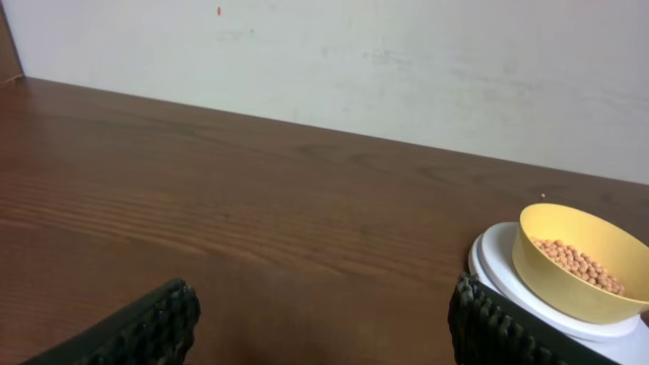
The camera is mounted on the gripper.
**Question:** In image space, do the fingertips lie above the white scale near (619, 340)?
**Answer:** Yes

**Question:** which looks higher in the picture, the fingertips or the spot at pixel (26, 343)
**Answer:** The fingertips

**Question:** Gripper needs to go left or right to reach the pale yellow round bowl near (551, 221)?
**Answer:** Right

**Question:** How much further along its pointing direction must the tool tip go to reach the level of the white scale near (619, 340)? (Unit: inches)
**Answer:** 4.7 in

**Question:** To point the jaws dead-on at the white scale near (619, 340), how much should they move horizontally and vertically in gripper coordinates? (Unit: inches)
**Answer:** Right by 9.7 in, down by 6.6 in

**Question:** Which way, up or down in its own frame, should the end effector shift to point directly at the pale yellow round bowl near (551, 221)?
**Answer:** Down

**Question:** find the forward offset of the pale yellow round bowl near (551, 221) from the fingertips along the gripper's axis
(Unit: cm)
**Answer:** 21.7 cm

